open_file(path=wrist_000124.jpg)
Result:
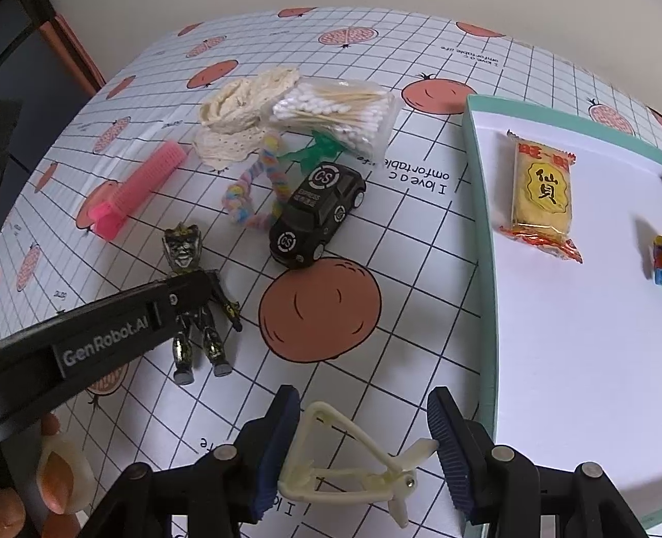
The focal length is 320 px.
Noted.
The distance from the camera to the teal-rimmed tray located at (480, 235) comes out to 17.3 cm.
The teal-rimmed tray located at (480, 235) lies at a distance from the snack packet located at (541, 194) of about 5.4 cm.
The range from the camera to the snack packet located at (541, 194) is 16.6 cm.
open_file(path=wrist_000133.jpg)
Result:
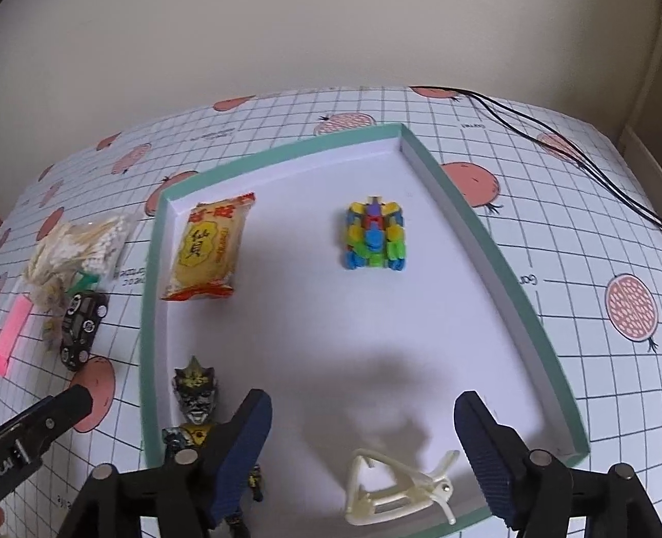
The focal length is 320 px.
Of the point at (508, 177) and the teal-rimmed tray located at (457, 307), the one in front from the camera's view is the teal-rimmed tray located at (457, 307).
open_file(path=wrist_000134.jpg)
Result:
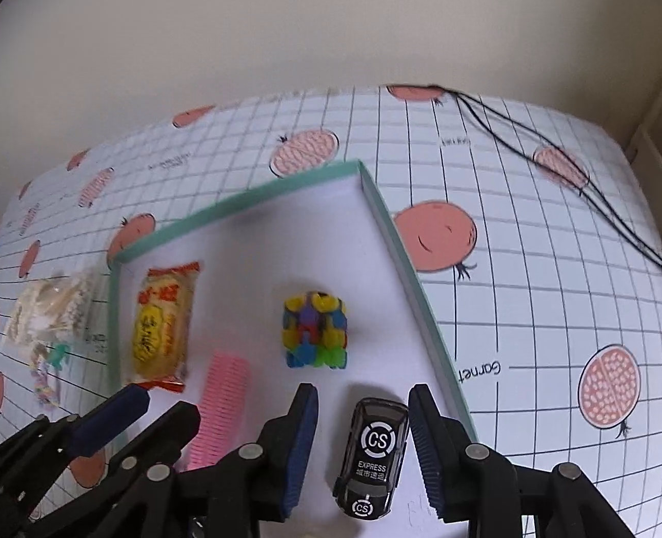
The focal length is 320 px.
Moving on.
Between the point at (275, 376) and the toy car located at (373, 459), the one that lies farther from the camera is the point at (275, 376).
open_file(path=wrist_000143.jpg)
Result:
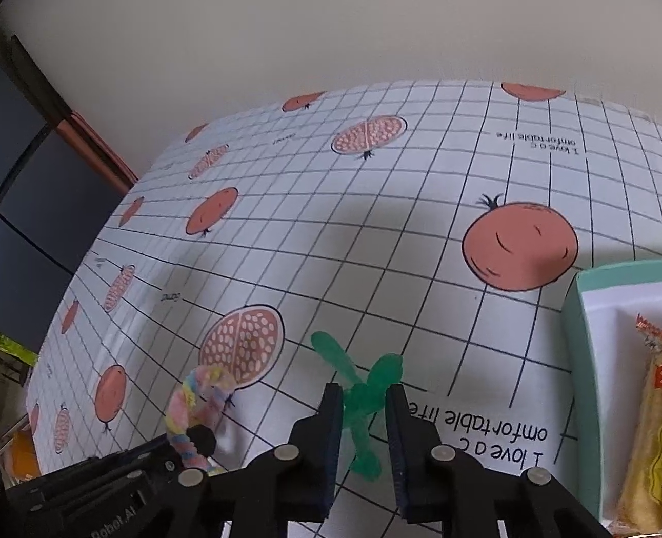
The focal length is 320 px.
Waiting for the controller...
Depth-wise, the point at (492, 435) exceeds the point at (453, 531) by 8.0 cm.
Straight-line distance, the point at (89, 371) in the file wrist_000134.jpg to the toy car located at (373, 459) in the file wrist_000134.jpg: 25.4 cm.
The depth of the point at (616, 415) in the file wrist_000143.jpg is 8.7 cm.
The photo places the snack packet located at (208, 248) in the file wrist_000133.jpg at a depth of 22.6 cm.
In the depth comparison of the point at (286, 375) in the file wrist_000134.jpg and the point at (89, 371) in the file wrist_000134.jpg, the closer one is the point at (286, 375) in the file wrist_000134.jpg.
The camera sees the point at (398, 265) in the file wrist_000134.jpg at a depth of 19.9 cm.
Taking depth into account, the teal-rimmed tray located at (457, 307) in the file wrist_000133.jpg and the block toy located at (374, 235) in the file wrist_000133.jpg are 6.9 cm apart.
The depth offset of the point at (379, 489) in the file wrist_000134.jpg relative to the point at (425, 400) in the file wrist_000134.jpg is 4.0 cm.
